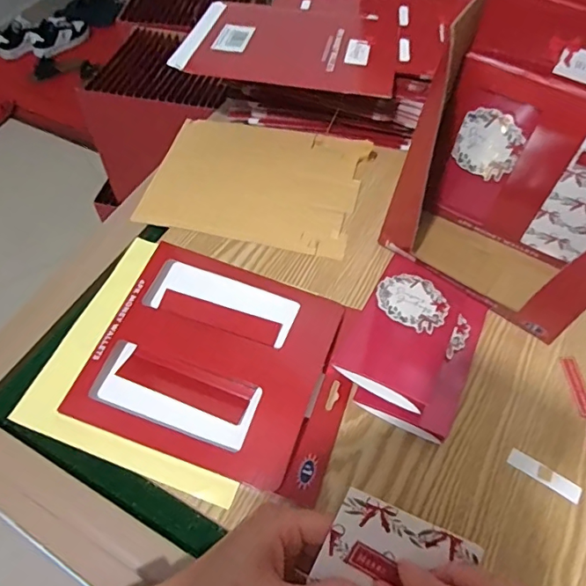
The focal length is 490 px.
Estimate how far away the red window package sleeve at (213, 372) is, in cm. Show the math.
Edge pixels: (105, 331), (343, 414)
Actual size ≈ 23.0 cm
Size in pixels = √((343 - 105)² + (414 - 331)²) = 252 px
Depth = focal length × actual size / size in pixels = 490 × 23.0 / 252 = 44.7 cm
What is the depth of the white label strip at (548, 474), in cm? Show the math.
Edge pixels: (509, 454), (580, 497)
Actual size ≈ 7.0 cm
Size in pixels = √((580 - 509)² + (497 - 454)²) = 83 px
Depth = focal length × actual size / size in pixels = 490 × 7.0 / 83 = 41.3 cm
